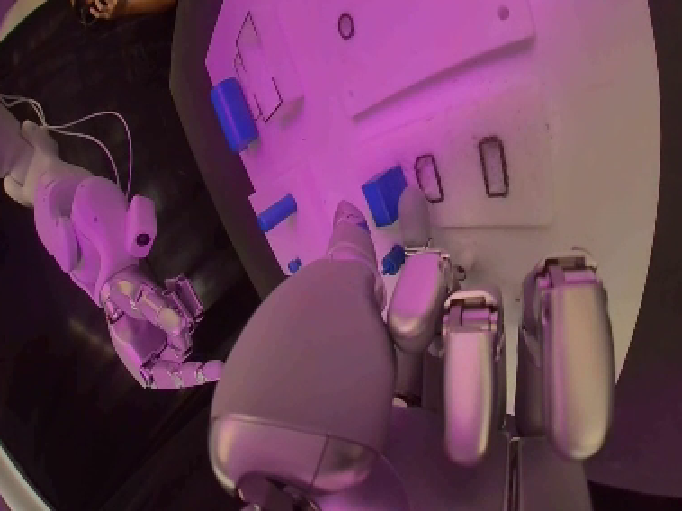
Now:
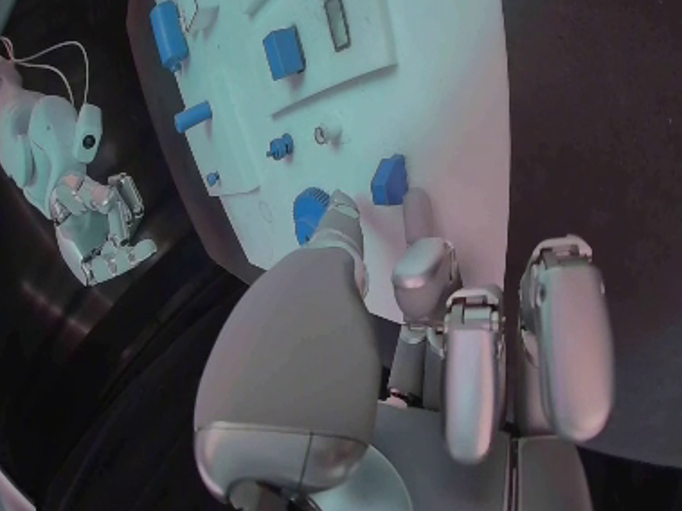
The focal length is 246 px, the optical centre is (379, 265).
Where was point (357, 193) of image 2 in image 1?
hidden
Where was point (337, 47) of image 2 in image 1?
[489, 191]
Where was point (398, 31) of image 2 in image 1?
[557, 188]
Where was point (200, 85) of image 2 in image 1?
[278, 173]
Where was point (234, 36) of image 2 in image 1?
[330, 135]
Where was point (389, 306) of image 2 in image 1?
hidden
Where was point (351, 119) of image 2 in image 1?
[488, 256]
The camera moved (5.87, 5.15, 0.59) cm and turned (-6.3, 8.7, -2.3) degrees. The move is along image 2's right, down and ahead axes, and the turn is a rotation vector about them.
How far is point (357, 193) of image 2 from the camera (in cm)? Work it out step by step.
Same point in image 1: hidden, so can't triangulate
Depth ≈ 16.2 cm
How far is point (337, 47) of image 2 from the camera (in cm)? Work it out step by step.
Same point in image 1: (489, 191)
Lens distortion: too large to triangulate
Depth ≈ 10.7 cm
